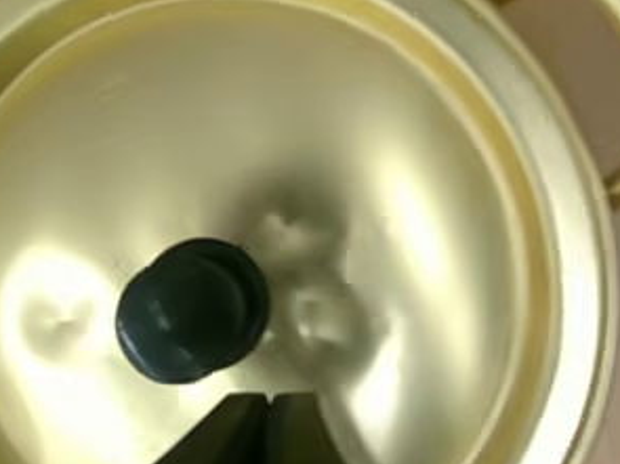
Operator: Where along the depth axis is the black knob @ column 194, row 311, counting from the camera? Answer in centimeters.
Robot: approx. 14.6 centimeters
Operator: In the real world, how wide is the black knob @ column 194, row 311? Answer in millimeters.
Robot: approx. 31 millimeters
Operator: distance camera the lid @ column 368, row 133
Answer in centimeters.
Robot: approx. 17.5 centimeters
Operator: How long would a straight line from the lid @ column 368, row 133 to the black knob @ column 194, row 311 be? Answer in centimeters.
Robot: approx. 5.5 centimeters
